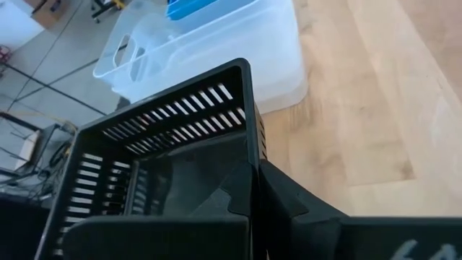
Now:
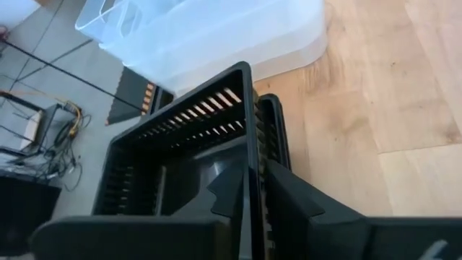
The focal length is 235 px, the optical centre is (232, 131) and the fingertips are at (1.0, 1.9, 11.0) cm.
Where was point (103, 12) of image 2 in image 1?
[119, 65]
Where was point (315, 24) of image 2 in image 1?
[299, 71]
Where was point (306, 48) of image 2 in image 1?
[290, 92]
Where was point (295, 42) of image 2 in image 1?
[283, 88]
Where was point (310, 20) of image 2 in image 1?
[295, 68]
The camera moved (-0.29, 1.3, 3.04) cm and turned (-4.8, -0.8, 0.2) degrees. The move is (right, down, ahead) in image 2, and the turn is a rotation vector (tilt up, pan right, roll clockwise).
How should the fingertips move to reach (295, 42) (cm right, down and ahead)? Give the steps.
Match in image 1: (283, 88)
Lens distortion: small
Corrected for the turn = (283, 88) rotated by (4.8, 0.8, -0.2) degrees = (287, 67)
Disparity in y = 67 - 42 = 25 px
Pixels from centre = 67 - 131 = -64 px
Depth = (focal length · move down - pixels from centre · move ahead) / disparity = (235 · 1.3 - (-64) · 3.04) / 25 = (305.5 - (-194.56)) / 25 = 500.06 / 25 = 20.0 cm
Right of the camera = (x - centre x) · depth / focal length = (295 - 232) · 20.0 / 235 = 5.4 cm
Down from the camera = (y - centre y) · depth / focal length = (42 - 131) · 20.0 / 235 = -7.6 cm
Offset = (right, down, depth) - fingertips = (5.4, -7.6, 20.0) - (1.0, 1.9, 11.0) = (4.4, -9.5, 9.0) cm
Is that point where the fingertips would close? no
